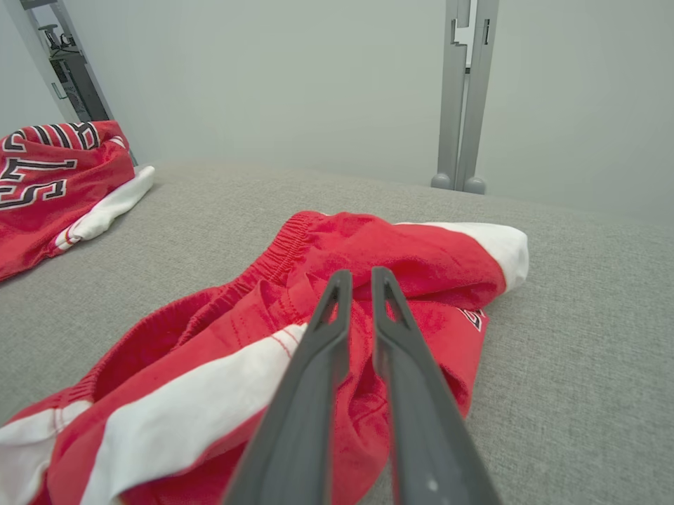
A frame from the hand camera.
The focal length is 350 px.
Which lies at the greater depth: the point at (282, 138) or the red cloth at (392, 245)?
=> It's the point at (282, 138).
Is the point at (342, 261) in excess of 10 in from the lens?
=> Nope
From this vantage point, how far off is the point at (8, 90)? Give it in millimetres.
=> Looks like 676 mm.
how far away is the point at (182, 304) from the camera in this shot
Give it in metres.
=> Roughly 0.200 m from the viewpoint.
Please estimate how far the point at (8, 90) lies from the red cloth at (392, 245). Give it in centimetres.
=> 90.3 cm
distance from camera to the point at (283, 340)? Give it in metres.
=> Roughly 0.136 m.
